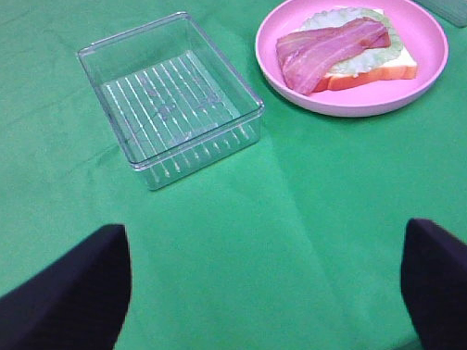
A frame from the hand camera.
[request] Let me know whether the open-faced sandwich at (x=345, y=47) exceeds 0.3m in width. Reply YES or NO.
[reply] NO
